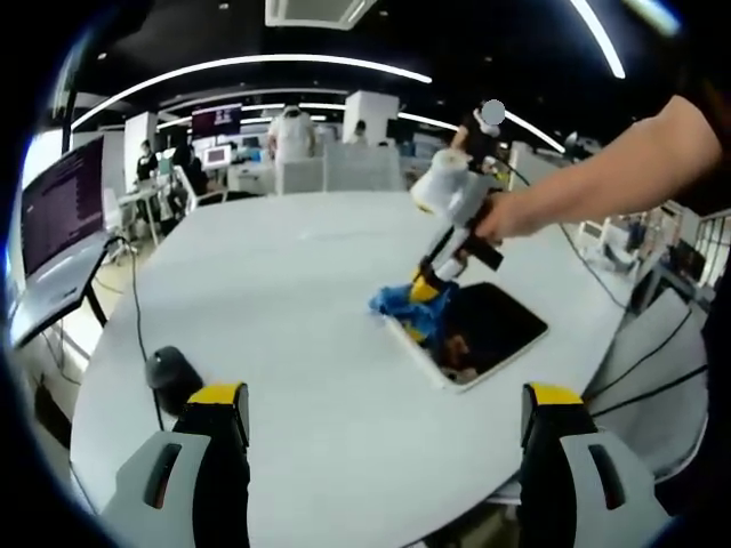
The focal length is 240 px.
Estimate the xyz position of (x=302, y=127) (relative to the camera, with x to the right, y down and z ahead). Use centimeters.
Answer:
(-74.2, -147.2, 192.0)

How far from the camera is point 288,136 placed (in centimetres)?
190.4

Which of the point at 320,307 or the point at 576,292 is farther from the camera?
the point at 576,292

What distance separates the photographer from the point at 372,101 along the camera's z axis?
4.64 metres

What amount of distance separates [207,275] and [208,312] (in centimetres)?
12.7

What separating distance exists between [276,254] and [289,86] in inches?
219.08

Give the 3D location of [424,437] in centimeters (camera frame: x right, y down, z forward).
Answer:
(4.1, 14.4, 18.6)

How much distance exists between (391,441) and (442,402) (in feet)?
0.23

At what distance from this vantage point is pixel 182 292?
32.8 cm

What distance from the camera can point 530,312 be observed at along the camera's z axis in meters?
0.36

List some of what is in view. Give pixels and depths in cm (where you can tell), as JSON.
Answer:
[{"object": "white table", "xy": [286, 285], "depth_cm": 38.4}, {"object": "black computer mouse", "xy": [170, 371]}, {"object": "mirror", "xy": [478, 333]}, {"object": "blue cleaning cloth", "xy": [412, 309], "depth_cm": 33.3}]

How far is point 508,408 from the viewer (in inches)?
8.30

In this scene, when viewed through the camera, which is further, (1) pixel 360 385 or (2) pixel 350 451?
(1) pixel 360 385

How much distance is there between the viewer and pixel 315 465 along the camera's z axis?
154 mm

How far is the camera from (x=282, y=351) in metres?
0.26

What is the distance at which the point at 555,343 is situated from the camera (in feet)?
0.99

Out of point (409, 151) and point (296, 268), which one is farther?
point (409, 151)

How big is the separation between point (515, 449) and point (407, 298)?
23.8 cm
